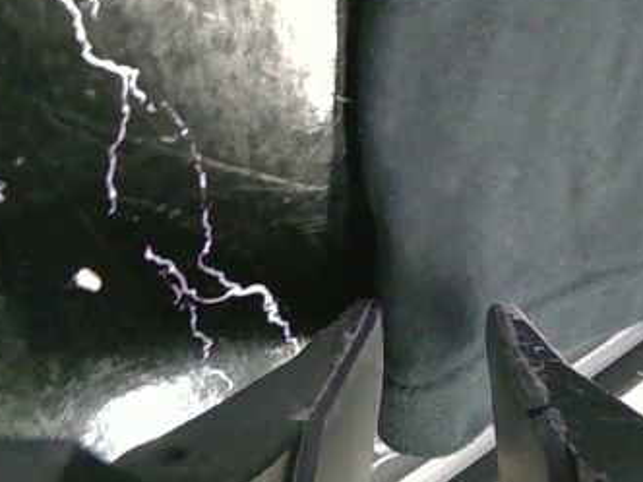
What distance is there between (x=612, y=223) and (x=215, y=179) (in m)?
0.111

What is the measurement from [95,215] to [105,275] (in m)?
0.010

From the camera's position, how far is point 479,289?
0.160 m

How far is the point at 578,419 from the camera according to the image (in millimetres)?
86

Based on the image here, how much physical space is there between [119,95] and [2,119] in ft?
0.047

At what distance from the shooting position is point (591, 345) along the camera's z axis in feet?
0.757

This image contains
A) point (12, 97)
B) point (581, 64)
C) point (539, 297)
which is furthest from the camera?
point (539, 297)

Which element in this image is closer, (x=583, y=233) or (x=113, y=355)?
(x=113, y=355)

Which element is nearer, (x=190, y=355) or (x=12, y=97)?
(x=12, y=97)

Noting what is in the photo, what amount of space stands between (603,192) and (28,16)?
5.24 inches

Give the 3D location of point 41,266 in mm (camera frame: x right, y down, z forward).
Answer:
(-38, 3, 110)

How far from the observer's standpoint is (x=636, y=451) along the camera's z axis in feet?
0.241

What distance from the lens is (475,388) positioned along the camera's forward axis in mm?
171

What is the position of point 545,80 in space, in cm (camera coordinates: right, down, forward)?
(4.6, -3.3, 14.9)

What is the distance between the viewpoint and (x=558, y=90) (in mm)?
153

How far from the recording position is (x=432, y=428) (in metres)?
0.167

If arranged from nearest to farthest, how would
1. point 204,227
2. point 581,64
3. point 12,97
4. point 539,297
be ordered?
1. point 12,97
2. point 204,227
3. point 581,64
4. point 539,297

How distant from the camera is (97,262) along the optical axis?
11.5 centimetres

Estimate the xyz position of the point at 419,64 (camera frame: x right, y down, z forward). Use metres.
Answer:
(0.017, -0.030, 0.129)

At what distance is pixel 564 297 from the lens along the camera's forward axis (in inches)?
7.26

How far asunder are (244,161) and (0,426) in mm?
53

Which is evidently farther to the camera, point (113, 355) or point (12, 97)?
point (113, 355)
